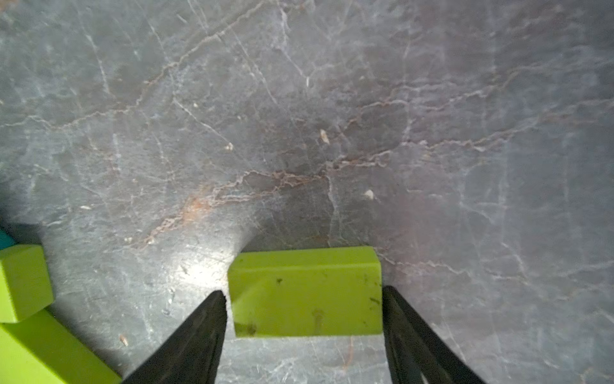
Find the distance between point (455,227) and point (466,155).
A. 0.028 metres
B. 0.102 metres
C. 0.067 metres
D. 0.043 metres
A

I'd like the distance from the camera to point (335,232).
A. 0.095 metres
B. 0.293 metres
C. 0.167 metres
A

Say the depth of point (466,155).
A. 0.059 metres
B. 0.040 metres
C. 0.087 metres
D. 0.027 metres
C

Is point (369,25) at less than 0.043 metres from the camera?
A. No
B. Yes
A

what depth is point (484,22) at
A. 0.124 metres
B. 0.050 metres
C. 0.079 metres
C

What distance separates point (105,143) from the camera?
A. 0.357 metres
B. 0.096 metres
C. 0.185 metres
B

What's the distance from my viewpoint to point (455,227)?
A. 0.055 metres
B. 0.091 metres
B

What's the z-distance of point (259,252) from the camera?
A. 0.098 metres
B. 0.049 metres
A

